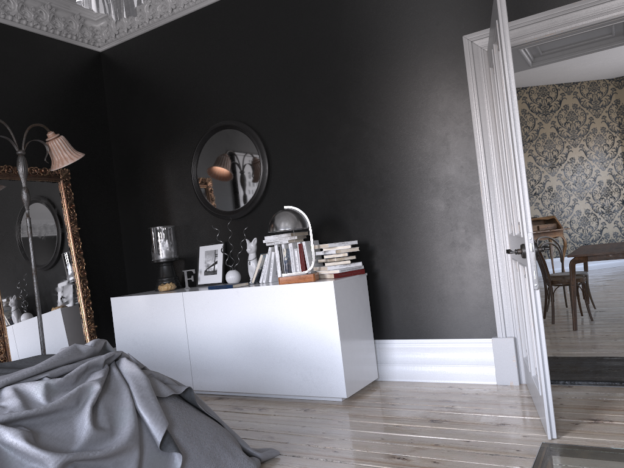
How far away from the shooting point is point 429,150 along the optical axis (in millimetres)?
4097

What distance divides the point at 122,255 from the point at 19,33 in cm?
237

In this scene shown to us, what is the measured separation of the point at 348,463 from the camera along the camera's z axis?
2.82m

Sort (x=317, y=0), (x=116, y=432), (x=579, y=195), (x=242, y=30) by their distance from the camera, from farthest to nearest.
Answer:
(x=579, y=195) → (x=242, y=30) → (x=317, y=0) → (x=116, y=432)

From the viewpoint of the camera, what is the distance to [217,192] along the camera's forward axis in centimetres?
514

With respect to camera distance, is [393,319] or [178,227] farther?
[178,227]

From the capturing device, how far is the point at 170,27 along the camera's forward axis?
17.6 feet

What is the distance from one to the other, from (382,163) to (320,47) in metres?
1.14

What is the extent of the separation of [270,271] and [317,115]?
1377mm

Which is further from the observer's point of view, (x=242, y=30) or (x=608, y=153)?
(x=608, y=153)

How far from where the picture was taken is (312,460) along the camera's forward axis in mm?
2910

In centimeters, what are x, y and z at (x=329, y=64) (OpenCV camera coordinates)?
(15, -150, 449)

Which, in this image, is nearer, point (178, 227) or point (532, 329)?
point (532, 329)

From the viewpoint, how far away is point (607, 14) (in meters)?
3.46

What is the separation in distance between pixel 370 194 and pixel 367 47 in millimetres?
1163

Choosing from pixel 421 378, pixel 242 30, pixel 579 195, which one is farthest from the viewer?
pixel 579 195

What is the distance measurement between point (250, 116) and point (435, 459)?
337 cm

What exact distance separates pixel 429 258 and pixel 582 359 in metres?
1.44

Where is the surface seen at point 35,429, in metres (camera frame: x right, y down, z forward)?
(-1.10, 0.73, 2.15)

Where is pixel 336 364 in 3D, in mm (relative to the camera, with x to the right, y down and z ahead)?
(176, 857, 3863)

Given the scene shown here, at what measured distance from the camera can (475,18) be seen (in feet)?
12.7

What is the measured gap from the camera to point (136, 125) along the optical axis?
569cm

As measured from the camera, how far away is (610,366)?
391cm
